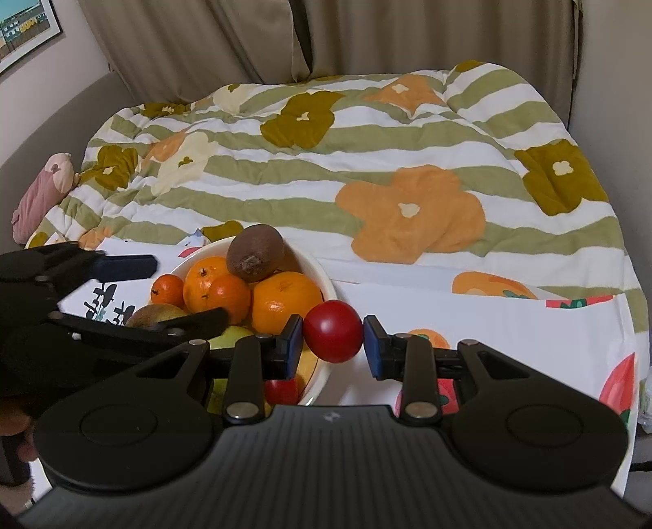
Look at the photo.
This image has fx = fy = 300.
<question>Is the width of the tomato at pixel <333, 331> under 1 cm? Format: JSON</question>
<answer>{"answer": false}</answer>
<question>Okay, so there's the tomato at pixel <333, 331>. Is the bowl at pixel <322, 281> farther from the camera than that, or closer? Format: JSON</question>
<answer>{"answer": "farther"}</answer>
